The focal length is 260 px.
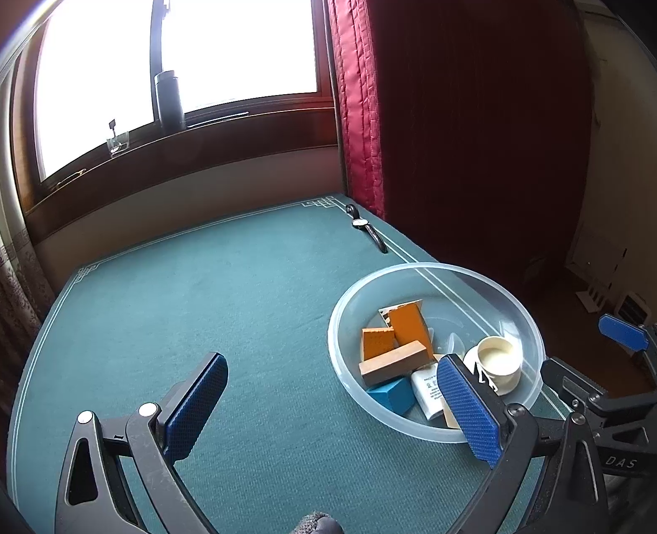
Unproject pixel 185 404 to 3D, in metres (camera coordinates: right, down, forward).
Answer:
(-0.048, 0.045, 0.067)

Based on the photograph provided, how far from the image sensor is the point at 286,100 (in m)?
0.64

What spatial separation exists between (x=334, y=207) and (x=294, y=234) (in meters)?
0.15

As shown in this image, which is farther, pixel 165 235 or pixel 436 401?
pixel 165 235

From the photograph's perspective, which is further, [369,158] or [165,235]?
[165,235]

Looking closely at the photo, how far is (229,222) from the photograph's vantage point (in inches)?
22.11

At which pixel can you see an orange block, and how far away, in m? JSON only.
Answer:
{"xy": [377, 342], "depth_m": 0.232}

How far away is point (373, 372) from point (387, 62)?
0.50 meters

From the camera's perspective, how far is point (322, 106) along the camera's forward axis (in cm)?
68.1

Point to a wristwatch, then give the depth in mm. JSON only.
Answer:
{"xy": [368, 231], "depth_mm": 447}

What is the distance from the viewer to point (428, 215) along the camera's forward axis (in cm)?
53.2

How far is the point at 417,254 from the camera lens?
40.3 cm

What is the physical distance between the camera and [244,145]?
0.57 meters

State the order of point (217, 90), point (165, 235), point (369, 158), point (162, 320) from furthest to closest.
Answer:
1. point (217, 90)
2. point (165, 235)
3. point (369, 158)
4. point (162, 320)

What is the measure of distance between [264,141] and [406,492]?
0.70 metres

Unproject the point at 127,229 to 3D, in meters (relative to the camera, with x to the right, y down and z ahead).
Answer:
(-0.545, -0.109, 0.536)

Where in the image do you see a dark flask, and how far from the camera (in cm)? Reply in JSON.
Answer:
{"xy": [168, 101], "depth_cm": 47.1}

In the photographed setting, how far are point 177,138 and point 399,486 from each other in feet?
2.43

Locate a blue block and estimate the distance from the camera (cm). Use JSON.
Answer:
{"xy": [391, 394], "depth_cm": 18.5}

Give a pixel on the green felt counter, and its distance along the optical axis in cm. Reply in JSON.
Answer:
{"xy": [229, 298], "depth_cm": 33.5}

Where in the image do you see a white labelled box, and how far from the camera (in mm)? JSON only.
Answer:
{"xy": [427, 388], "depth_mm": 185}

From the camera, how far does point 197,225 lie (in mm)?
567

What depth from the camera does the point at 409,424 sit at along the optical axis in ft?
0.49
